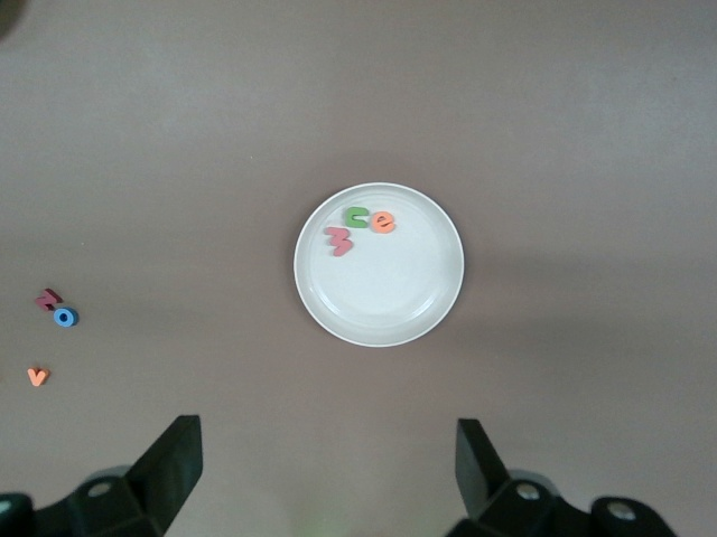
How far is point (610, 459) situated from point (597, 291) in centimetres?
24.7

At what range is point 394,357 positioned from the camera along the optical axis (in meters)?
0.563

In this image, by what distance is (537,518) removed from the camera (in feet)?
0.311

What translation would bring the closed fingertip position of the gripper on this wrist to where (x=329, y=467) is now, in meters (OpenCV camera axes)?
(-0.033, 0.217, 0.442)

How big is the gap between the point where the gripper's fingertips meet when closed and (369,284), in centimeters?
37.3

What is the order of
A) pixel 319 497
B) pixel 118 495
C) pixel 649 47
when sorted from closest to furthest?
pixel 118 495 < pixel 649 47 < pixel 319 497

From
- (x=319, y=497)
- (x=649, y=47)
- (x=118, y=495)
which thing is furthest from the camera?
(x=319, y=497)

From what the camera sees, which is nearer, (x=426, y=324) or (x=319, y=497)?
(x=426, y=324)

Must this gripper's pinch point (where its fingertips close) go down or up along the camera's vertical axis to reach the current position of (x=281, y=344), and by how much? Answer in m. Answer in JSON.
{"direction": "down", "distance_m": 0.036}

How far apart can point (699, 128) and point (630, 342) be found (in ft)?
0.871

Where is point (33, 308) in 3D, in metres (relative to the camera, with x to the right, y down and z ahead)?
(-0.423, 0.049, 0.553)

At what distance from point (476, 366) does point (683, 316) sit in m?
0.266

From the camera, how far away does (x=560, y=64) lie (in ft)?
1.553

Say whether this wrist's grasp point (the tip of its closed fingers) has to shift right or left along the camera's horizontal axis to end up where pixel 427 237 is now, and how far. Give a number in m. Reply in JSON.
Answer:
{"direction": "right", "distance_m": 0.089}

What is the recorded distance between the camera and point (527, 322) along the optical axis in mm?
547

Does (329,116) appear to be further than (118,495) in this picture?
Yes

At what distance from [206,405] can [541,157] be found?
1.739ft

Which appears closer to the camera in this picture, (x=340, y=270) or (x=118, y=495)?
(x=118, y=495)

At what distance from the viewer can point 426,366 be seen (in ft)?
1.853

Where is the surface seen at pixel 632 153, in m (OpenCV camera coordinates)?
(0.312, -0.134, 0.495)

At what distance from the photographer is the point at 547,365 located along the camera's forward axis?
56.1 cm

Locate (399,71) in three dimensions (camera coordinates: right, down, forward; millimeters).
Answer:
(42, -221, 477)

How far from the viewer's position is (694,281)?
0.530 metres

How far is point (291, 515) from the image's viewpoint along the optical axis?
62.8 centimetres

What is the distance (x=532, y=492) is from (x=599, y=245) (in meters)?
0.494

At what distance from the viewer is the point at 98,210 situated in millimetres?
521

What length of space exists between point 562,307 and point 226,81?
482 millimetres
